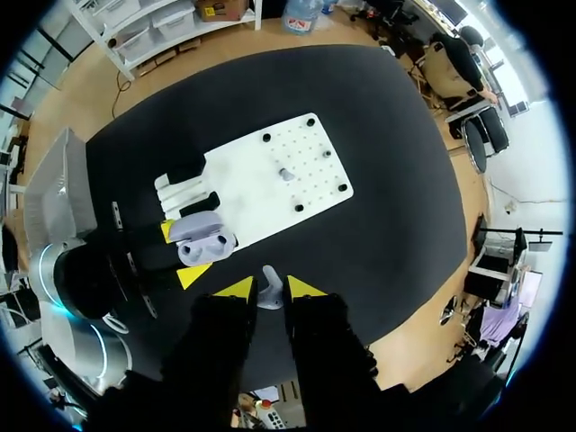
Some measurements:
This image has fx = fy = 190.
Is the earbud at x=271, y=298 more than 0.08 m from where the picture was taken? Yes.
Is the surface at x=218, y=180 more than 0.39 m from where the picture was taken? No.
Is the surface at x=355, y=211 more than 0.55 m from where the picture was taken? No.
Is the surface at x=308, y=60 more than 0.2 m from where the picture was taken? Yes.
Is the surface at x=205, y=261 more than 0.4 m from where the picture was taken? No.
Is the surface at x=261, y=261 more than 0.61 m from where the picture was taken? No.
